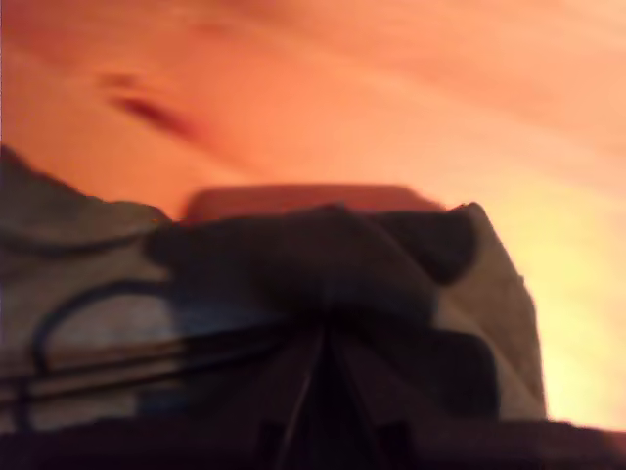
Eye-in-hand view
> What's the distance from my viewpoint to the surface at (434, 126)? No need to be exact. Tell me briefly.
The surface at (434, 126) sits about 6in away.
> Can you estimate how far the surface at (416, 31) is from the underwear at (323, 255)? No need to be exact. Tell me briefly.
Around 3in, point to point.
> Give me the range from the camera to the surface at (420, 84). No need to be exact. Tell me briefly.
6in or so.
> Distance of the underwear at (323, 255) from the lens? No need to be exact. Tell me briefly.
Depth: 5in.
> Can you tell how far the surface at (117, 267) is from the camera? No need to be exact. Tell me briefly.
About 6in from the camera.
